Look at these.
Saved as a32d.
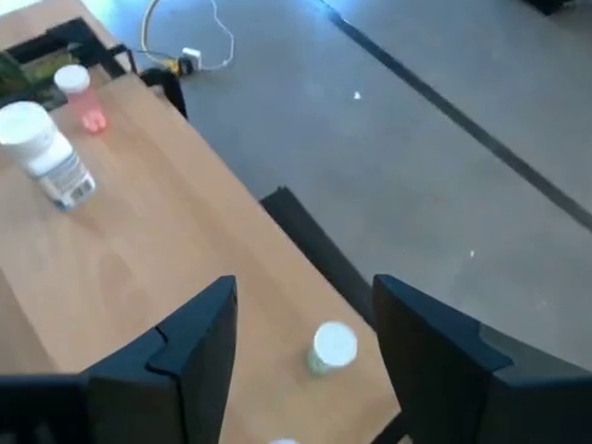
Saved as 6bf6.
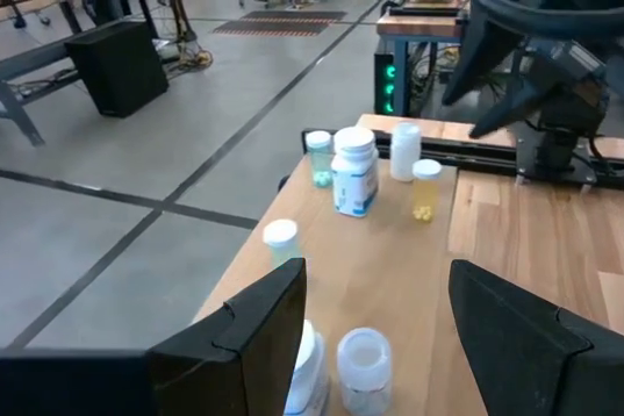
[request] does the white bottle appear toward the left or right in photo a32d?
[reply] left
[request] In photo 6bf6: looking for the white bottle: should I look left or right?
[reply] right
